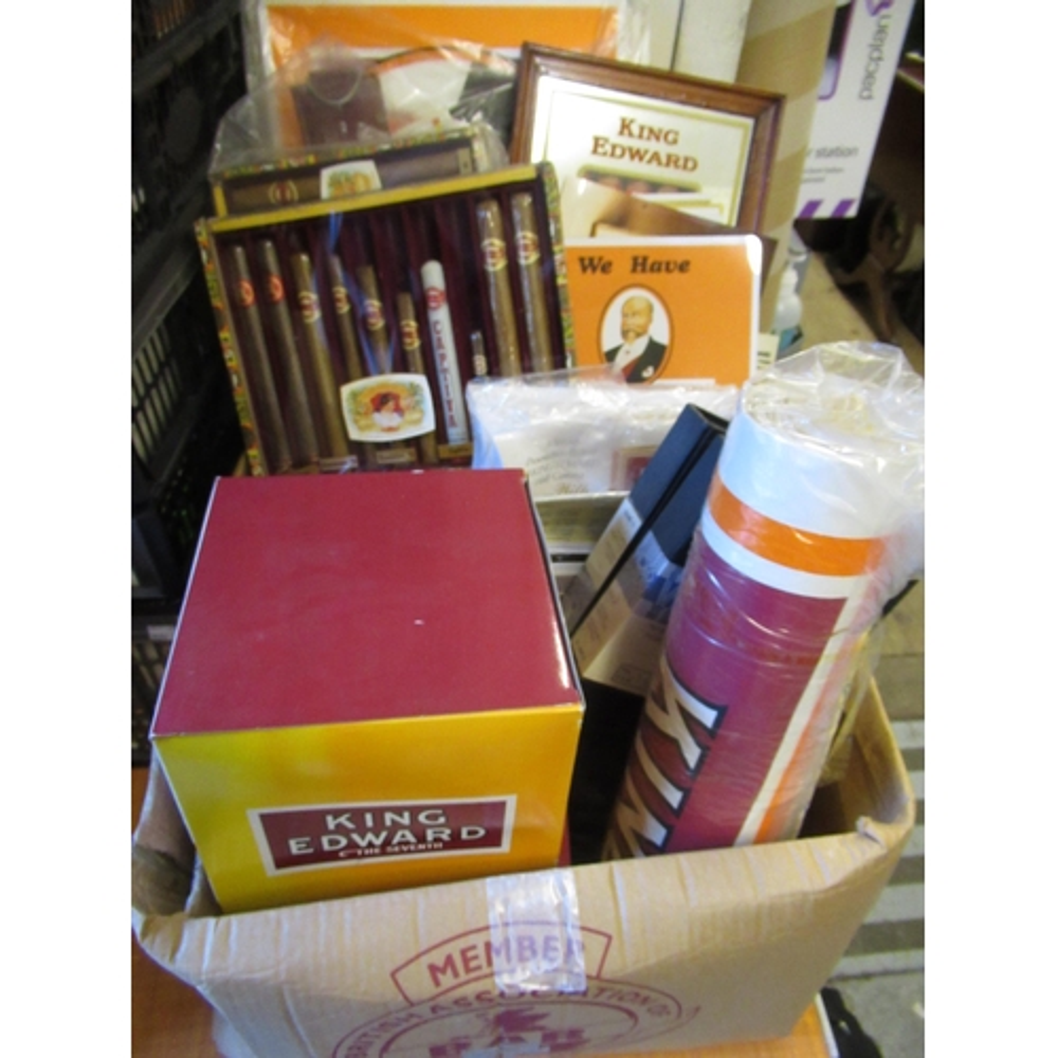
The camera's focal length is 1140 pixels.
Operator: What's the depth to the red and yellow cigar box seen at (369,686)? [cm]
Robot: 43.0 cm
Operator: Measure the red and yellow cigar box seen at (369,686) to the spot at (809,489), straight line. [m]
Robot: 0.183 m
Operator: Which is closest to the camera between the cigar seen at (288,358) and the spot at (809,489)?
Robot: the spot at (809,489)
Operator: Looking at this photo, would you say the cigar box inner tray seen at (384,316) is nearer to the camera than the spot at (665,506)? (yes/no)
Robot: no
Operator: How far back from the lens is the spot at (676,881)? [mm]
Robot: 476 mm
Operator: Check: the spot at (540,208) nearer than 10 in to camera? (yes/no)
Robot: no
